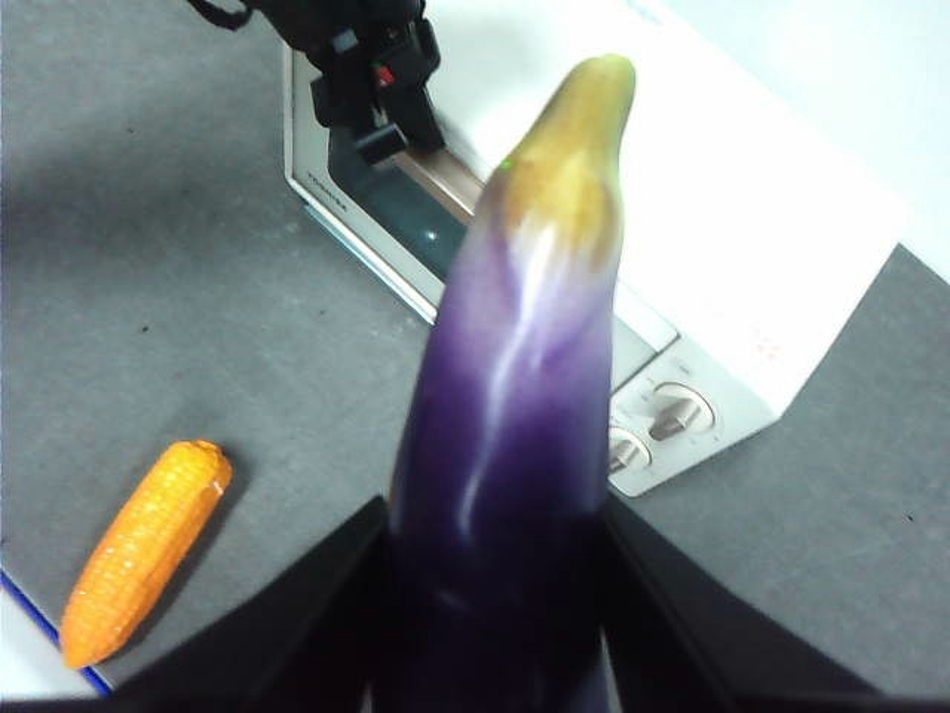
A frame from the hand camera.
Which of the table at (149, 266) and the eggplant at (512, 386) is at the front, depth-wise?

eggplant

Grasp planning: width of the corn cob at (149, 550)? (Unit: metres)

0.045

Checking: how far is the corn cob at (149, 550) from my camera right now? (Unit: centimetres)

38.6

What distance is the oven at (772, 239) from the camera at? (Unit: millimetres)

387

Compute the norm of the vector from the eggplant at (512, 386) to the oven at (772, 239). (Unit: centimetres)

34.7

